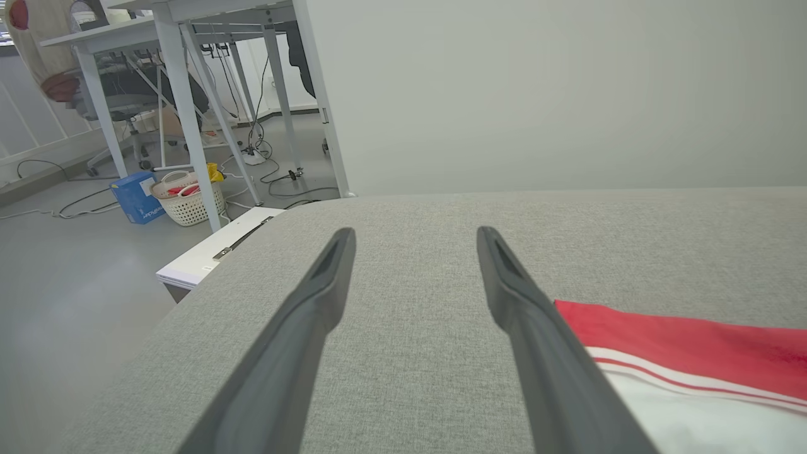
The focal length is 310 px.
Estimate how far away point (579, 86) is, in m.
0.551
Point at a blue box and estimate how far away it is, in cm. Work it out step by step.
Pixel: (141, 205)
Edges: (129, 175), (148, 221)
Size in the image = sqrt((148 - 129)**2 + (221 - 175)**2) = 50 px
True size ~ 22.9 cm
Distance from the camera = focal length * true size / size in the image = 310 * 22.9 / 50 = 142.0 cm
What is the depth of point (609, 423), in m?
0.052
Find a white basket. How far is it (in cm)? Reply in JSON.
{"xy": [183, 207], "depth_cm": 129.7}
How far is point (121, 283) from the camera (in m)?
1.097
